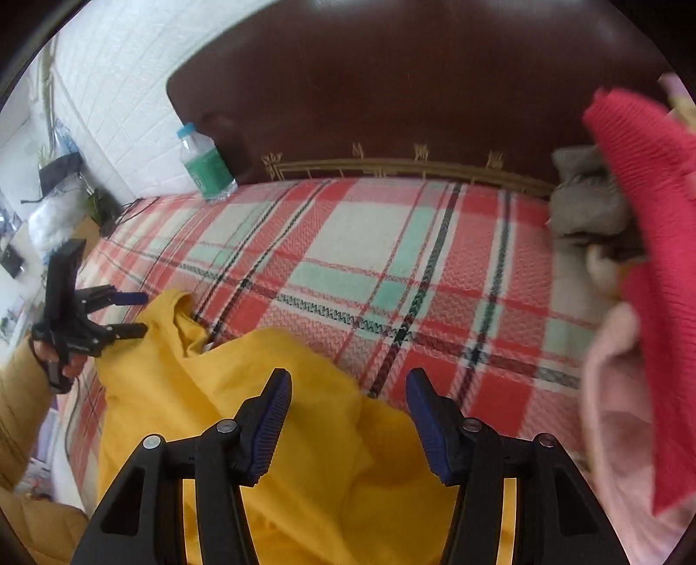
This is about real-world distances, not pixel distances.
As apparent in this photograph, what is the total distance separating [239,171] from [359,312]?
0.35m

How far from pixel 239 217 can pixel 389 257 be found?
0.24 metres

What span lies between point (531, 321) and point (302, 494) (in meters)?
0.17

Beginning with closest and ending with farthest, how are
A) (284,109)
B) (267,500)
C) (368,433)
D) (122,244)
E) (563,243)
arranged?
(267,500) < (368,433) < (563,243) < (284,109) < (122,244)

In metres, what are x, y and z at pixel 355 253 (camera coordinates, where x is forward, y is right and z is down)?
(0.233, 0.004, -0.045)

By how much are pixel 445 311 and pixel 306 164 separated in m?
0.26

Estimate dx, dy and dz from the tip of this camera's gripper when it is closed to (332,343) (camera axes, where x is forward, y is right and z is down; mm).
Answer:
(66, -14, -8)

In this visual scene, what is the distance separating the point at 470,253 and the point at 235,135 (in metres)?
0.35

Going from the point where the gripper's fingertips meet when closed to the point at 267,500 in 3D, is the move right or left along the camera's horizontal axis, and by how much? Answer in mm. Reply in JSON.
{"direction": "left", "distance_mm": 43}

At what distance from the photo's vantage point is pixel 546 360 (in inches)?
5.37

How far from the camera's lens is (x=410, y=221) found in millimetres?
233

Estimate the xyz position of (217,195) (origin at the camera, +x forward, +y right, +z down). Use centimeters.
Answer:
(39.9, -23.0, -19.0)

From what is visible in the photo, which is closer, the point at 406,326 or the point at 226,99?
the point at 406,326

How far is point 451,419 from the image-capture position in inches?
3.01

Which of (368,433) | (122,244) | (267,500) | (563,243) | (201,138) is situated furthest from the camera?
(122,244)

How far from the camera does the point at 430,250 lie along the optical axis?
8.22 inches

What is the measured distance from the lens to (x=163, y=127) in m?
0.36

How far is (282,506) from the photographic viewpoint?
10.4cm

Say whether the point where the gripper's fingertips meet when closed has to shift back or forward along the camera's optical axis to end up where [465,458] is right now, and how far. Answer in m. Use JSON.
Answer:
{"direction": "back", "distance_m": 0.067}

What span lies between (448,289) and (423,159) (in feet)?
0.46

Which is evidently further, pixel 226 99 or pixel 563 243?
pixel 226 99

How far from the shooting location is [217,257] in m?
0.30

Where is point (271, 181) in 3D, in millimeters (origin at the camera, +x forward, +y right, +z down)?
(368, -120, -189)

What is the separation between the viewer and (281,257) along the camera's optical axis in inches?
10.33

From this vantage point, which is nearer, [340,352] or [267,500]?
[267,500]

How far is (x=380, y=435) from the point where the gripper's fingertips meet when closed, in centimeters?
3.8

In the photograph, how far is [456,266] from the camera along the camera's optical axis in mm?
194
